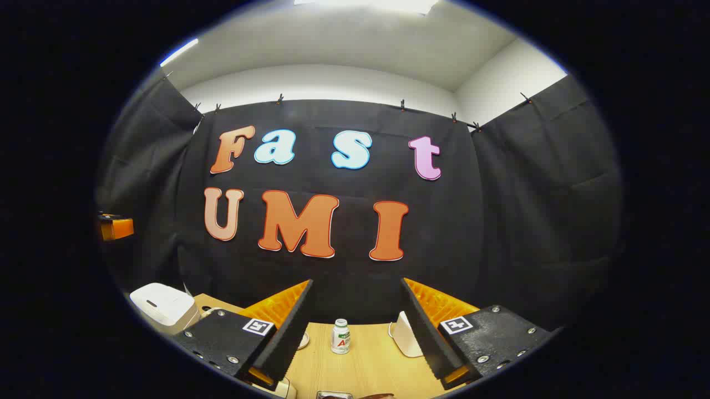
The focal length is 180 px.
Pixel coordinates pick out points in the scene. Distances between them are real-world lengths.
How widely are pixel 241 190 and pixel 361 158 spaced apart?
2.113ft

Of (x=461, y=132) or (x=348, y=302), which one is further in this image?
(x=461, y=132)

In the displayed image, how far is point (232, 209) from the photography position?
2.473 ft

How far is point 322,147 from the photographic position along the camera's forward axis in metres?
0.837

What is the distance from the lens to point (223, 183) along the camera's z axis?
2.539 ft

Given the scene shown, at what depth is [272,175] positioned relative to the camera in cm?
79.5

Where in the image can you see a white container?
(405, 336)

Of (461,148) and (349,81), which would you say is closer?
(461,148)

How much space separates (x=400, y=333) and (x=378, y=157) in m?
0.890

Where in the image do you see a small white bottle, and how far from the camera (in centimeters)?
(340, 336), 40.0 centimeters

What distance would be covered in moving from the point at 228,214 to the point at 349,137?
2.576ft

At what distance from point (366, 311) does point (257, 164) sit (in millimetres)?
1017

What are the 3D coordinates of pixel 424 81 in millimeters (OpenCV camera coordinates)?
(796, -1631, 1503)

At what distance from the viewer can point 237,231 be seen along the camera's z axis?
742mm

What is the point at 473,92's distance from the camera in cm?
126.8

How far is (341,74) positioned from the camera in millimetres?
1150

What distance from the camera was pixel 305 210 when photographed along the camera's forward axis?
775 millimetres

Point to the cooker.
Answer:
[161, 305]

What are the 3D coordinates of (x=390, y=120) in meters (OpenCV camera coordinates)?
(0.195, -0.533, 0.899)

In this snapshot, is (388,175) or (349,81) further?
(349,81)
